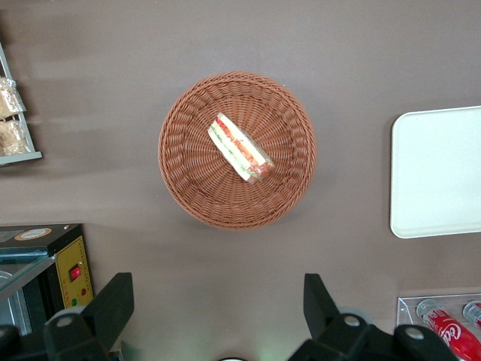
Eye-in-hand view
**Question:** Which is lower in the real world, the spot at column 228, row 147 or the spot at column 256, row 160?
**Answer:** The spot at column 228, row 147.

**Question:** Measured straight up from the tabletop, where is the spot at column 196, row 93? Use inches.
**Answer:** 2.2 in.

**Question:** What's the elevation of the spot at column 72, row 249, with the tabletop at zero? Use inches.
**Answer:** 2.0 in.

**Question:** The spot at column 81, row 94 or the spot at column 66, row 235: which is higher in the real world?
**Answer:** The spot at column 66, row 235.

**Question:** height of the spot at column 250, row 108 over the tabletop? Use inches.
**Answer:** 0.6 in.

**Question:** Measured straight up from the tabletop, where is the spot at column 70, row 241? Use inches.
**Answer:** 2.1 in.

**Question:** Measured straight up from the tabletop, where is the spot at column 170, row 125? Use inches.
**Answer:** 2.2 in.

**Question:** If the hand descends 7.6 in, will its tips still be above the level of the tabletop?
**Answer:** Yes.

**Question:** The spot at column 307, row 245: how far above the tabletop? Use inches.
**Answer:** 0.0 in.

